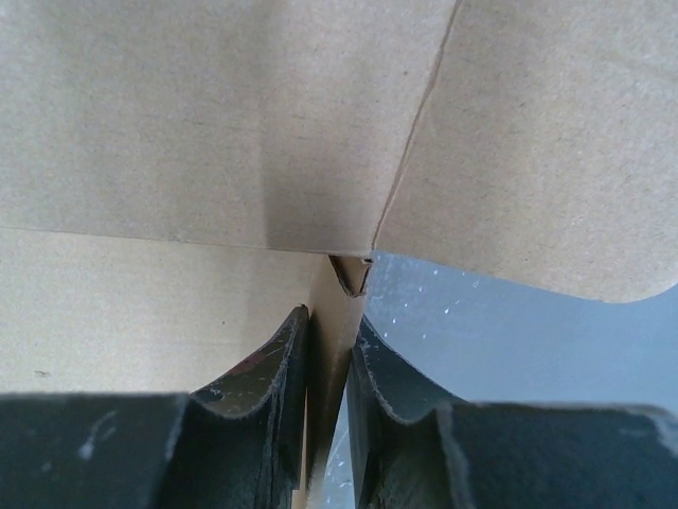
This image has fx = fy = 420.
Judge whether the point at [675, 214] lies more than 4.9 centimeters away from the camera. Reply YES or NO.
YES
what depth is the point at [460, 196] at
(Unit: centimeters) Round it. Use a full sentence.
The point at [460, 196] lies at roughly 9 centimeters from the camera.
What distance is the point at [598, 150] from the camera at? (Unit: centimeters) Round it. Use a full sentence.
Seen from the camera, the point at [598, 150] lies at a depth of 8 centimeters.
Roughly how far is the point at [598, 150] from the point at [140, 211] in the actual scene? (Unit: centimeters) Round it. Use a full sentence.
Taking depth into account, the point at [598, 150] and the point at [140, 211] are 9 centimeters apart.
